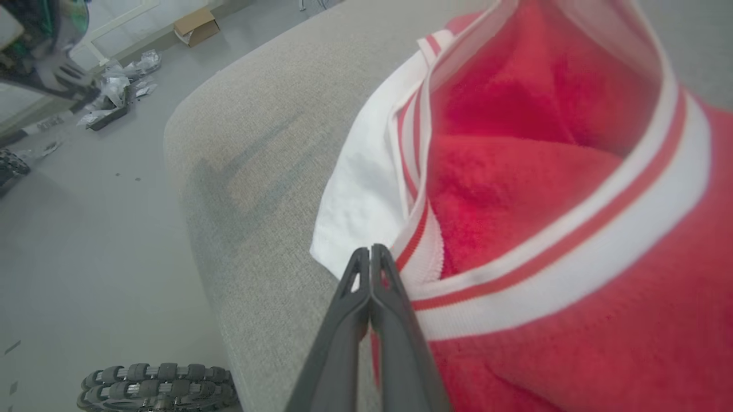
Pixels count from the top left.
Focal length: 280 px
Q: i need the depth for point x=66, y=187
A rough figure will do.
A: 1.01 meters
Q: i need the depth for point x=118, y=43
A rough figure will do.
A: 1.32 meters
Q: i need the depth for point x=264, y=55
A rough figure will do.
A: 0.39 meters
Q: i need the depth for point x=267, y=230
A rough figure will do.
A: 0.17 meters
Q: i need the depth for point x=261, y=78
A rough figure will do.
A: 0.33 meters
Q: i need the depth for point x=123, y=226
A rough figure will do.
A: 0.80 meters
